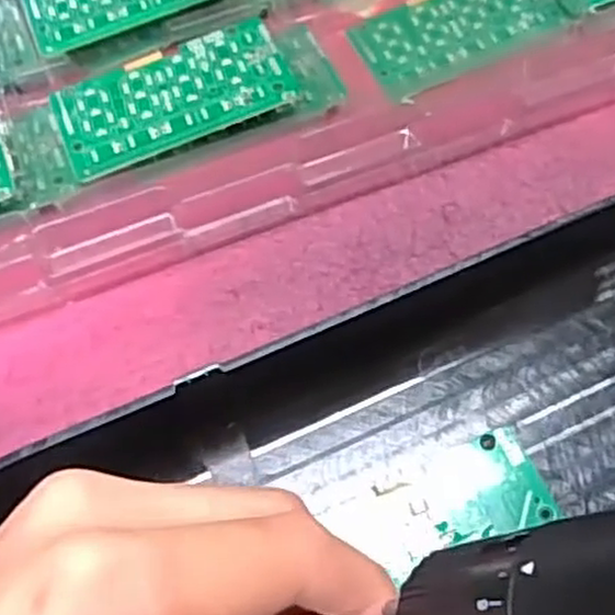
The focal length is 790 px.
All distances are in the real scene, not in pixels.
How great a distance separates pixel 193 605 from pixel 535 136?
0.26 metres

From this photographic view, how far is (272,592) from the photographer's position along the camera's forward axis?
0.15 m

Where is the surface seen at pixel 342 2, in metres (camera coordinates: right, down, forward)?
(0.017, -0.144, 0.365)

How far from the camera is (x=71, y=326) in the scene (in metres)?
0.29

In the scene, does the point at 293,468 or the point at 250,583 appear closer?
the point at 250,583

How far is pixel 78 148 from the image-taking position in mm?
307

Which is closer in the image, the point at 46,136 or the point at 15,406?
the point at 15,406

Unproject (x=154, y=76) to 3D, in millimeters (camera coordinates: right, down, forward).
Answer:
(-63, -96, 320)

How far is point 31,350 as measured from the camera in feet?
0.96

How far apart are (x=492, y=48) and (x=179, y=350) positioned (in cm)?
19.1

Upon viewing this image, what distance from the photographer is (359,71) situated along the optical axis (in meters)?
0.34

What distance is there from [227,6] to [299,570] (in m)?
0.26

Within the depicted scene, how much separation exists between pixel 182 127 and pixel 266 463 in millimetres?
136

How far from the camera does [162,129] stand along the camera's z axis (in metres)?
0.31

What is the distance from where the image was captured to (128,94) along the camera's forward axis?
31.7 cm

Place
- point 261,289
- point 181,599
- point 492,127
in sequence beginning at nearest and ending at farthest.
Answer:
point 181,599
point 261,289
point 492,127

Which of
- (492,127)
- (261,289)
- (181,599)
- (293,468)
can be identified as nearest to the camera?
(181,599)

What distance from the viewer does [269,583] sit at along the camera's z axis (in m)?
0.15

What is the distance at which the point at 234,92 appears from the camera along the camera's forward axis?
314 millimetres

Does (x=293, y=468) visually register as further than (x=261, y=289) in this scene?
No

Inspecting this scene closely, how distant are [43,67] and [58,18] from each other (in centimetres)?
2.8

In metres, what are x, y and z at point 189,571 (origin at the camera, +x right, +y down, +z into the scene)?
(-0.022, 0.048, 0.146)

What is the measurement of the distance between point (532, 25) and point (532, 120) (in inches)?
1.86
